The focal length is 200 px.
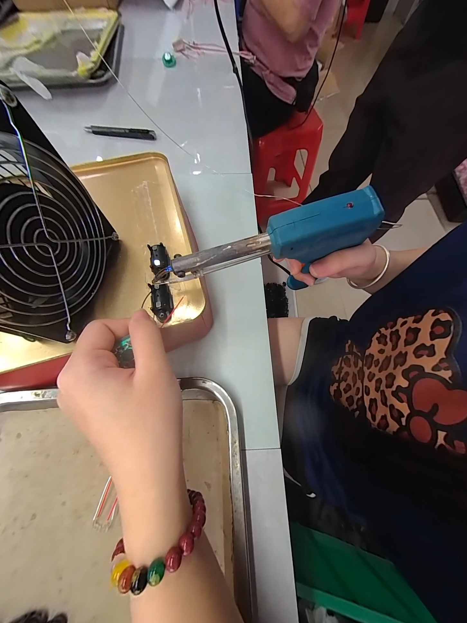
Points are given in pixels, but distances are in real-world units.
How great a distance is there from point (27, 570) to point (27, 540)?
19 mm

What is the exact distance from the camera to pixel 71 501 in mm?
180

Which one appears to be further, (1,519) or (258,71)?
(258,71)

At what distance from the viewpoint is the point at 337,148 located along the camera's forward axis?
72.5 centimetres

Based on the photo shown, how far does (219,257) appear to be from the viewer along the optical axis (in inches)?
6.14

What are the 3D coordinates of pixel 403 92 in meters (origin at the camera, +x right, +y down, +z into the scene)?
(0.405, -0.521, 0.476)

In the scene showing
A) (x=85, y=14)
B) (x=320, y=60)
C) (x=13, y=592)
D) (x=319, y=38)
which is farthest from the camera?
(x=320, y=60)

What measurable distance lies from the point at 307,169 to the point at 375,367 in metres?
1.170

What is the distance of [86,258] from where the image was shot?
17.3cm

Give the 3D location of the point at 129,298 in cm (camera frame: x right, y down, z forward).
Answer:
(-9.9, -1.2, 19.0)

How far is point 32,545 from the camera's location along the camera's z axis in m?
0.168

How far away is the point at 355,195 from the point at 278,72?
0.905m

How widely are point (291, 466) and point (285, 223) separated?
42.6 cm

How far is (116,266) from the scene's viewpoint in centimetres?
20.2

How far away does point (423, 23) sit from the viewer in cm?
42.1

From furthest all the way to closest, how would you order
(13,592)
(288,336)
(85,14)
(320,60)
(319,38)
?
(320,60), (319,38), (85,14), (288,336), (13,592)

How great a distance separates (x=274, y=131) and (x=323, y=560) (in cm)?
136.6

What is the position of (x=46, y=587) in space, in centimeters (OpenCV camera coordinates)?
(-14.9, 22.0, 16.0)

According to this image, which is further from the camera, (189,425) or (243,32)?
(243,32)

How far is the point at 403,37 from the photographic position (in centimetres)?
45.5

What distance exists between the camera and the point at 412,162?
0.484 m

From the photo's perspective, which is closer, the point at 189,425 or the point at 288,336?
the point at 189,425

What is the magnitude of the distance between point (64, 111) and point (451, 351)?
72.6 centimetres
